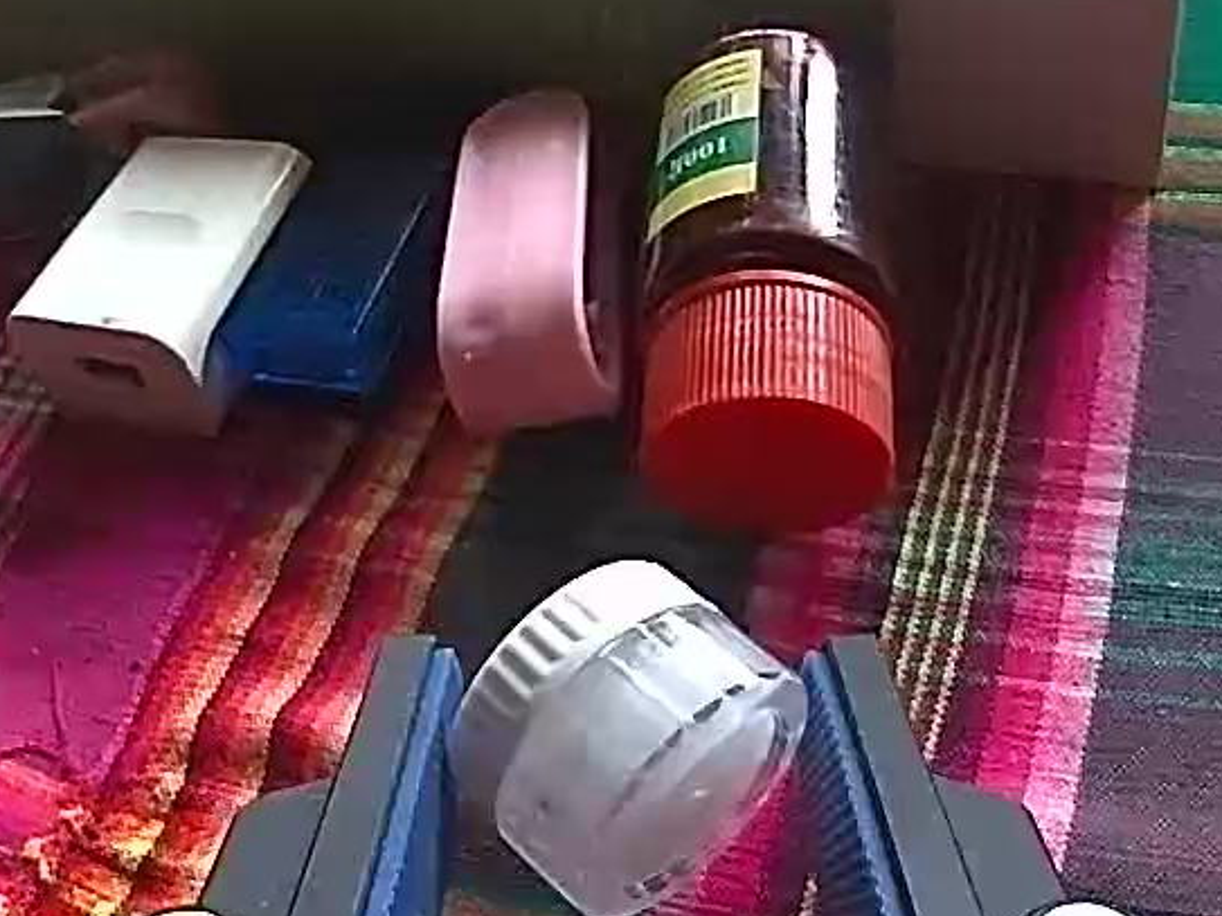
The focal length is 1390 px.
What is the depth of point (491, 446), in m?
0.175
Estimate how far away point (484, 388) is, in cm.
16.2
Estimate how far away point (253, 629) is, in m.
0.162
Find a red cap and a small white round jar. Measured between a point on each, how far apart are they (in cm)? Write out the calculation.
Red cap: at (770, 406), depth ≈ 13.8 cm
Small white round jar: at (624, 734), depth ≈ 10.5 cm
Offset across the image ≈ 2.8 cm
Depth offset = 13.8 - 10.5 = 3.3 cm
Straight-line distance = √(offset across the image² + depth offset²) = √(2.8² + 3.3²) = 4.3 cm
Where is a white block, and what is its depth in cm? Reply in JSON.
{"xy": [151, 273], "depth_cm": 18.1}
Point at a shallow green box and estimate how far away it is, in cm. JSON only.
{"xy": [511, 25], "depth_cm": 19.6}
